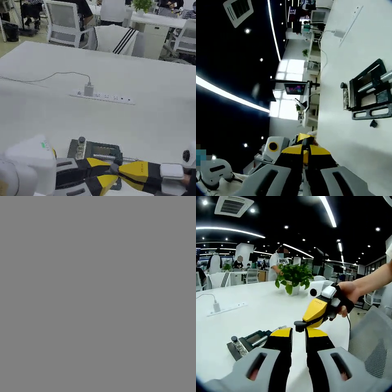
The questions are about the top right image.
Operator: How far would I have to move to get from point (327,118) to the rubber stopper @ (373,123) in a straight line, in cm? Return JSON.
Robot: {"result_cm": 37.5}
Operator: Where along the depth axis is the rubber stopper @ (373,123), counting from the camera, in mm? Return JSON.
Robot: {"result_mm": 122}
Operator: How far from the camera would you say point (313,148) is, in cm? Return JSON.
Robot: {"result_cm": 9.1}
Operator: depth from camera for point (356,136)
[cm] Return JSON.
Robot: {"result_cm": 18.2}
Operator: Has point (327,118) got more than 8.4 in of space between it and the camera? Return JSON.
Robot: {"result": true}
